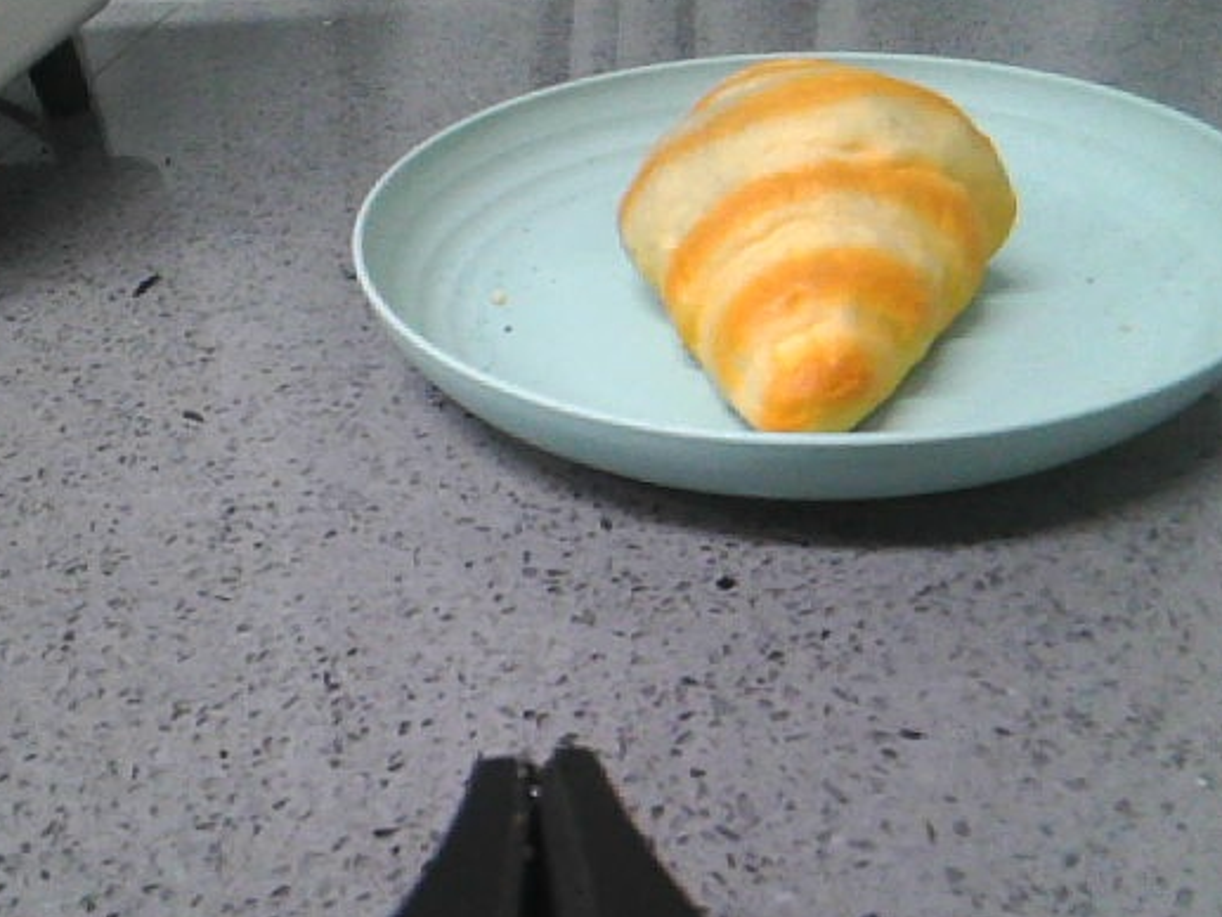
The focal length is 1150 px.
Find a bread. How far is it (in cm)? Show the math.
Location: (819, 232)
Opposite edges: (689, 354), (946, 96)
Span in pixels = √((946 − 689)² + (354 − 96)²) = 364 px
Real span ≈ 7.5 cm
Distance from the camera = focal length × real span ÷ span in pixels = 1150 × 7.5 ÷ 364 = 23.7 cm
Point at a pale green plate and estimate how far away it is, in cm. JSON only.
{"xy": [492, 294], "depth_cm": 28.7}
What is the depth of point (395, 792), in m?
0.171
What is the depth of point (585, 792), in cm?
10.3
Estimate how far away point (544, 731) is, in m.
0.179
